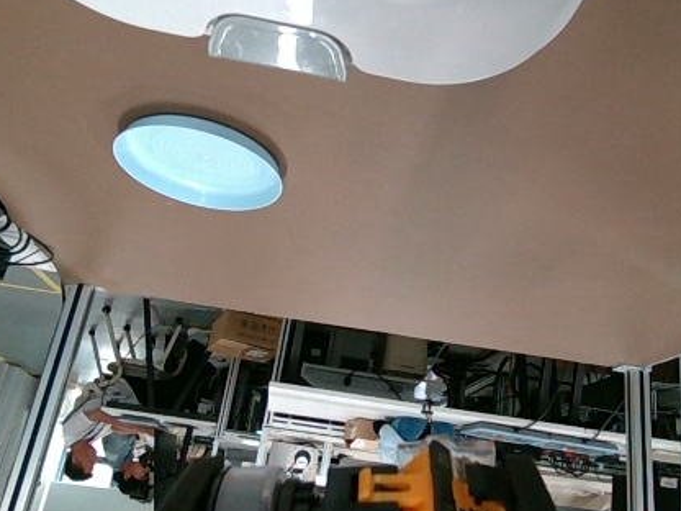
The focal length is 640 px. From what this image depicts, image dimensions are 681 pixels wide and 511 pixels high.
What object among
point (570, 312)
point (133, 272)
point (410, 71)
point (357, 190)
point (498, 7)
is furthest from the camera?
point (133, 272)

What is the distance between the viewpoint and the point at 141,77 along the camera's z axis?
60.6cm

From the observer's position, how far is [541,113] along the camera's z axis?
0.55 m

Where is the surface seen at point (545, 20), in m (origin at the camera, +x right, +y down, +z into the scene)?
(0.083, -0.095, 0.248)

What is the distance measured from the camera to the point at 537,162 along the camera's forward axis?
629mm

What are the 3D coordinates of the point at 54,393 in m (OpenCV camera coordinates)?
(-0.534, 0.260, 1.247)

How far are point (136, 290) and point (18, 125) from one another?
601mm

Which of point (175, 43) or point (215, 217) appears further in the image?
point (215, 217)

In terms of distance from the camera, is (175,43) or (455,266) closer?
(175,43)

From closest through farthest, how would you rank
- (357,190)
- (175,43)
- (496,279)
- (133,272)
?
(175,43), (357,190), (496,279), (133,272)

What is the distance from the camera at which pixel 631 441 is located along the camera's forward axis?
1654 millimetres

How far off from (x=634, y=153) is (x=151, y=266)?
827 millimetres

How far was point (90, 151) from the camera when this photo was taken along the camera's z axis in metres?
0.76

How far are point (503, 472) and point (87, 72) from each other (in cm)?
59.0

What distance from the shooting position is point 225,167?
28.88 inches

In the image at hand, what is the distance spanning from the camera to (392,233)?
84.8 cm

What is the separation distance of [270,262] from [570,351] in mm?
651

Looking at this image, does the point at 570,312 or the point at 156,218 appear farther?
the point at 570,312

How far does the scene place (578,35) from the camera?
456 millimetres

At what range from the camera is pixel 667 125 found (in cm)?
53.7

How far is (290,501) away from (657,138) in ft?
1.78

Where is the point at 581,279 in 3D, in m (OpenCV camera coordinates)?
(0.352, 0.035, 0.894)

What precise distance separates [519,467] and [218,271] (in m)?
1.00
